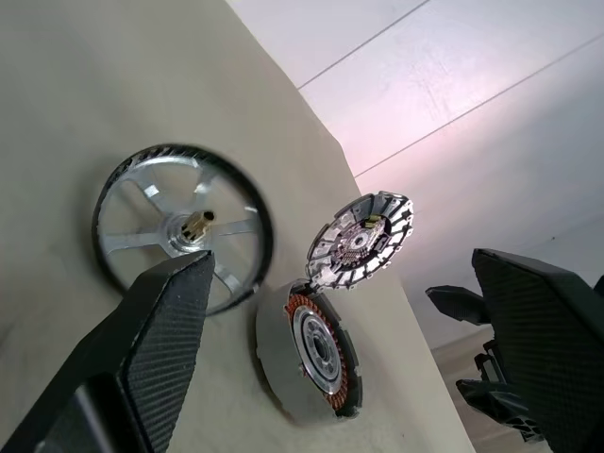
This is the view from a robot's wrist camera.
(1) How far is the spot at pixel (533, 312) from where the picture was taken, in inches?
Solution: 3.0 in
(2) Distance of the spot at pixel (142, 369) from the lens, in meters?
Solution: 0.061 m
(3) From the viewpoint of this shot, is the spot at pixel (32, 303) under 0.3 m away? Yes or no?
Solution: Yes
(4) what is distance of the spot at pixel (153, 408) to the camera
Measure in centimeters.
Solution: 6.5 cm
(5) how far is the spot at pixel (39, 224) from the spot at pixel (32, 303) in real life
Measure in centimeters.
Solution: 3.2 cm
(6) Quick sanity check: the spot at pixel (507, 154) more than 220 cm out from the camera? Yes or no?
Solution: No
